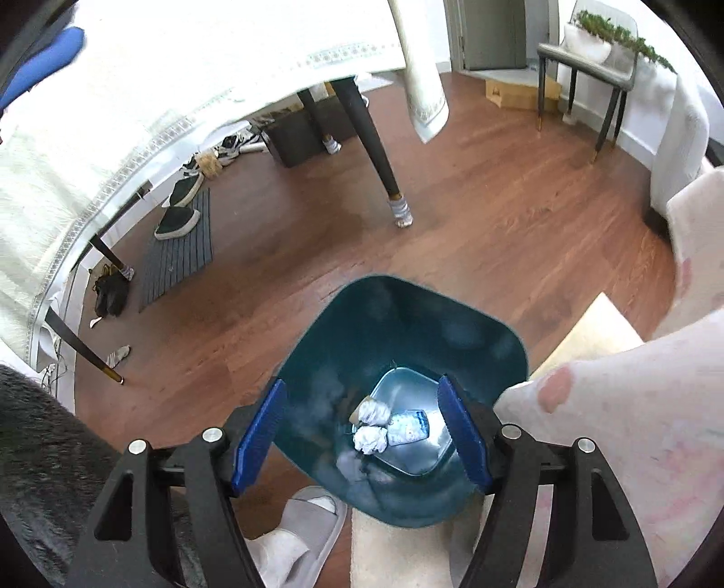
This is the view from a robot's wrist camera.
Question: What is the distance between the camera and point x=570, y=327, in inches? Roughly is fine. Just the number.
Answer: 19

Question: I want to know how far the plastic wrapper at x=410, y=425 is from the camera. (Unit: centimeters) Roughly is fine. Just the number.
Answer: 46

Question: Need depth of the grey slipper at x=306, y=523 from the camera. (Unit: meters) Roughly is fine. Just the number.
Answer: 0.37

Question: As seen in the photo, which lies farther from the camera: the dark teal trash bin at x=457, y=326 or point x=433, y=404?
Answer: point x=433, y=404

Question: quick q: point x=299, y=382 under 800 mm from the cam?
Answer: yes

